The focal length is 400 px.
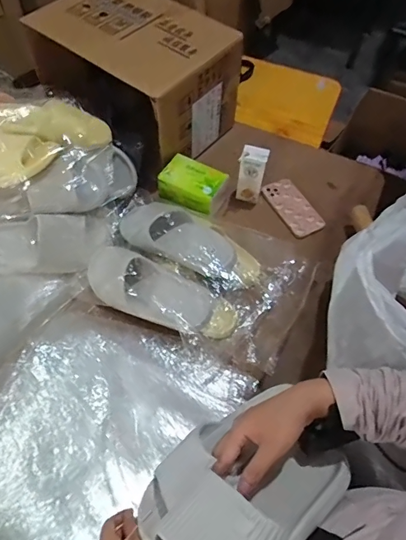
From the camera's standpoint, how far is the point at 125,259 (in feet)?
2.460

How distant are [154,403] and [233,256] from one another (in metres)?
0.291

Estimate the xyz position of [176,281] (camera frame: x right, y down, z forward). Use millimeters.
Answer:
(-46, 20, 700)

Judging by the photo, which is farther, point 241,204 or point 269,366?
point 241,204

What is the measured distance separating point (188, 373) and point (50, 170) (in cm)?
44.3

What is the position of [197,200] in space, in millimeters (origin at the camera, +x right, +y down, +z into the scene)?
(-11, -143, 834)

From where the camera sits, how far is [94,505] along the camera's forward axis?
585 mm

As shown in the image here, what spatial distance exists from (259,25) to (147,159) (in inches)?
47.30

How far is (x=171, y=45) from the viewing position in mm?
789

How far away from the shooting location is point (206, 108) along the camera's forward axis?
0.879m

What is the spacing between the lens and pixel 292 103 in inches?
43.51

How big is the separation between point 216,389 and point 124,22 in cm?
73.0

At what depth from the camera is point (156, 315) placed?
0.705 meters

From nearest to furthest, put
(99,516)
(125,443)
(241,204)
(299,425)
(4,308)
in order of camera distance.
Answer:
(299,425), (99,516), (125,443), (4,308), (241,204)

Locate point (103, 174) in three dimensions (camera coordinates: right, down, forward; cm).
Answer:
(-18.7, -18.0, 77.0)

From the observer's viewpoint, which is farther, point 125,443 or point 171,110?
point 171,110

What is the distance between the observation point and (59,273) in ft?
2.575

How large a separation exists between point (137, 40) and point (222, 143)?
36.0cm

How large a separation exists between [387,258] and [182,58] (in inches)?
20.65

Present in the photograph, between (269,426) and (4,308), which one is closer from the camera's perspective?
(269,426)

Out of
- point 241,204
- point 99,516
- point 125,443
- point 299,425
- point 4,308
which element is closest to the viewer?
point 299,425

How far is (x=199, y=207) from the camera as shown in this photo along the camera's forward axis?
83.6 centimetres

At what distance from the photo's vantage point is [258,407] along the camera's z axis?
451 mm
